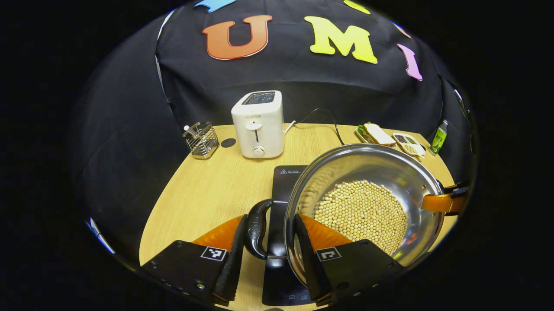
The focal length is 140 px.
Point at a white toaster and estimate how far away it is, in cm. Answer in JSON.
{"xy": [256, 112], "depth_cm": 28.5}
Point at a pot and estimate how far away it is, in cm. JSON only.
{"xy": [372, 162], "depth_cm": 20.1}
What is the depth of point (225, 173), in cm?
33.8
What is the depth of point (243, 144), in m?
0.35
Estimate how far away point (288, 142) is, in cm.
44.3
